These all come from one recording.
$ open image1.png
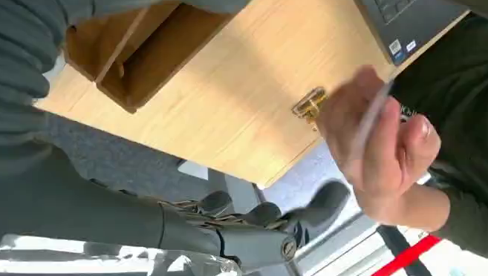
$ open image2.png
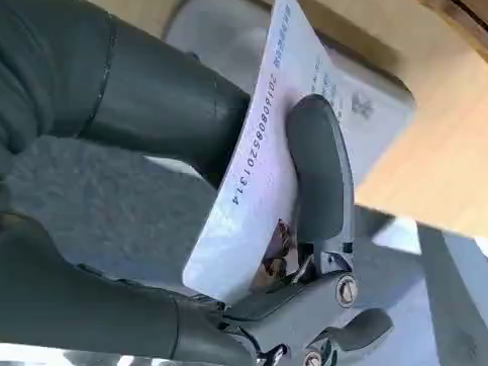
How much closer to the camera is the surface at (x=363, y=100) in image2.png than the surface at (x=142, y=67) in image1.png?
6.5 centimeters.
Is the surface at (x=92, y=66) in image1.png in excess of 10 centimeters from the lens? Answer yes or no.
Yes.
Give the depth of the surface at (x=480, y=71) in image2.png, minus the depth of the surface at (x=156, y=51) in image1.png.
-3.4 centimeters.
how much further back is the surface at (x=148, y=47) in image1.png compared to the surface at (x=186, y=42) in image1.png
4.1 centimeters.
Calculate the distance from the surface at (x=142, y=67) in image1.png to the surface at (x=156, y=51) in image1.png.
1.7 centimeters.
